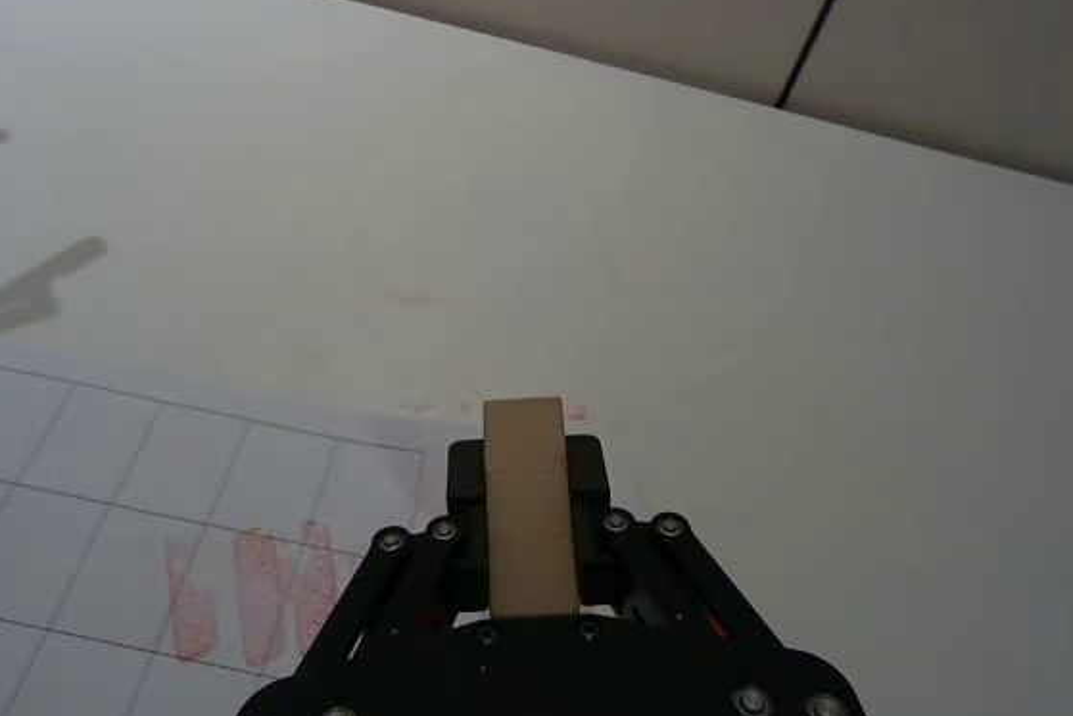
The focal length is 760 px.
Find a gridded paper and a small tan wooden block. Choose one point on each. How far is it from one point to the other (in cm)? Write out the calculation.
Gridded paper: pixel (119, 559), depth ≈ 24.5 cm
Small tan wooden block: pixel (534, 582), depth ≈ 14.2 cm
Offset in the image plane ≈ 13.5 cm
Depth offset = 24.5 - 14.2 = 10.3 cm
Distance = √(offset in the image plane² + depth offset²) = √(13.5² + 10.3²) = 17.0 cm
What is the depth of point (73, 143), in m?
0.34
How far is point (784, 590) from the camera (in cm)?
25.8
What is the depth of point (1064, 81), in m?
0.34
